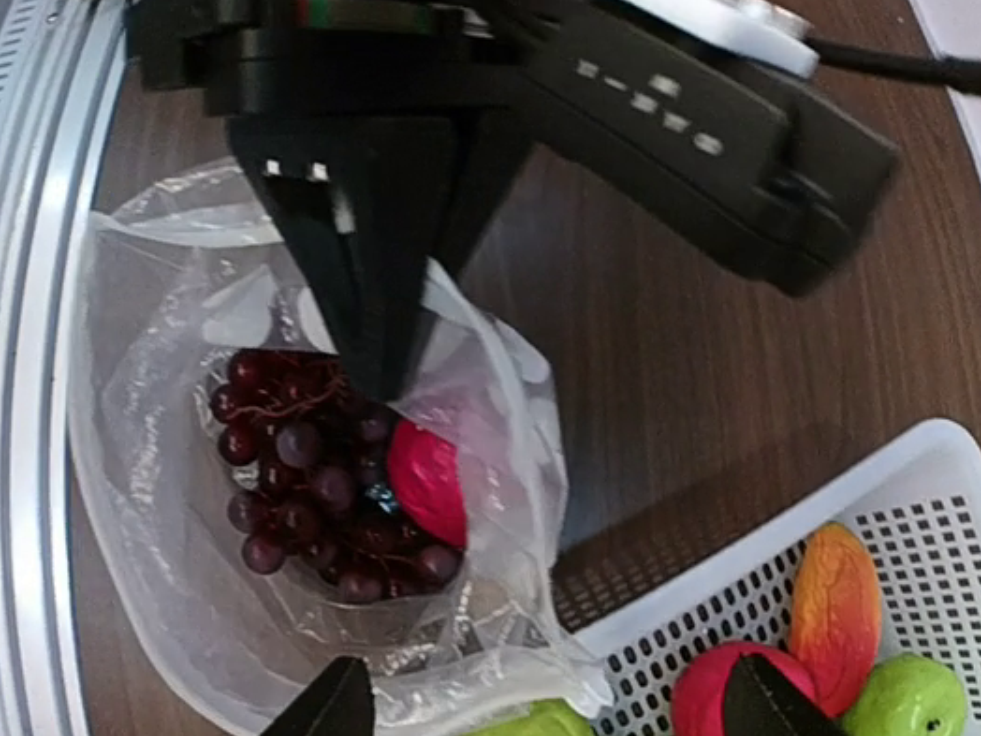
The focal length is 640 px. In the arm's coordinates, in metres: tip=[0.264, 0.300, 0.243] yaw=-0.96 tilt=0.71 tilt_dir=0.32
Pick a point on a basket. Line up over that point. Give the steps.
Basket: pixel (923, 502)
Spot straight below the gripper: (447, 584)
Gap right in the picture ≈ 0.254 m
Gap up in the picture ≈ 0.025 m
Picture right, in the arm's axes = (cos(yaw), sin(yaw)) = (cos(-0.96), sin(-0.96)) = (0.574, -0.819)
Picture up, in the arm's axes = (-sin(yaw), cos(yaw)) = (0.819, 0.574)
Move = gap right × picture right + gap up × picture up = 0.254 × (0.574, -0.819) + 0.025 × (0.819, 0.574) = (0.166, -0.194) m
Goal = tip + move = (0.264, 0.300) + (0.166, -0.194) = (0.430, 0.106) m
Distance to move = √(0.166² + (-0.194)²) = 0.255 m
Lined up to begin with (within 0.02 m)? 0.255 ≥ 0.02, so no
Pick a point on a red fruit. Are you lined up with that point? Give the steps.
Red fruit: pixel (699, 695)
Spot straight below the gripper: (447, 584)
Gap right in the picture ≈ 0.120 m
Gap up in the picture ≈ -0.062 m
Picture right, in the arm's axes = (cos(yaw), sin(yaw)) = (cos(-0.96), sin(-0.96)) = (0.574, -0.819)
Picture up, in the arm's axes = (-sin(yaw), cos(yaw)) = (0.819, 0.574)
Move = gap right × picture right + gap up × picture up = 0.120 × (0.574, -0.819) + (-0.062) × (0.819, 0.574) = (0.018, -0.134) m
Goal = tip + move = (0.264, 0.300) + (0.018, -0.134) = (0.282, 0.166) m
Distance to move = √(0.018² + (-0.134)²) = 0.135 m
Lined up (within 0.02 m)? 0.135 ≥ 0.02, so no
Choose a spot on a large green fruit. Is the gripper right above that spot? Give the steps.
Large green fruit: pixel (907, 721)
Spot straight below the gripper: (447, 584)
Gap right in the picture ≈ 0.241 m
Gap up in the picture ≈ -0.099 m
Picture right, in the arm's axes = (cos(yaw), sin(yaw)) = (cos(-0.96), sin(-0.96)) = (0.574, -0.819)
Picture up, in the arm's axes = (-sin(yaw), cos(yaw)) = (0.819, 0.574)
Move = gap right × picture right + gap up × picture up = 0.241 × (0.574, -0.819) + (-0.099) × (0.819, 0.574) = (0.057, -0.254) m
Goal = tip + move = (0.264, 0.300) + (0.057, -0.254) = (0.321, 0.046) m
Distance to move = √(0.057² + (-0.254)²) = 0.260 m
Lined up (within 0.02 m)? 0.260 ≥ 0.02, so no
